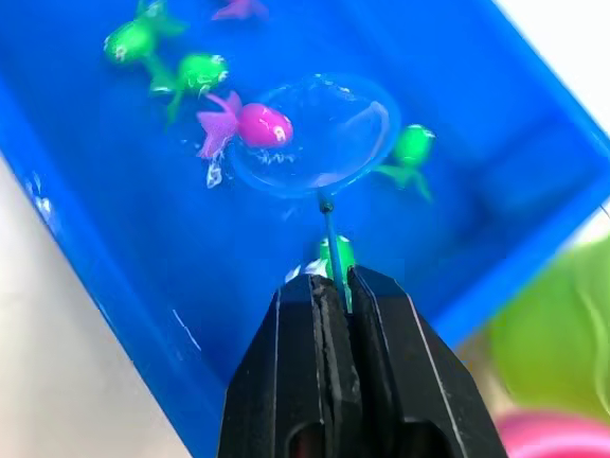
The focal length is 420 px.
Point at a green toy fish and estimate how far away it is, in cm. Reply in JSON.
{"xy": [200, 71], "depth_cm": 18.4}
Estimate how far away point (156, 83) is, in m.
0.18
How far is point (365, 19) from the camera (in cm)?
21.4
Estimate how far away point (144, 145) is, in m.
0.18
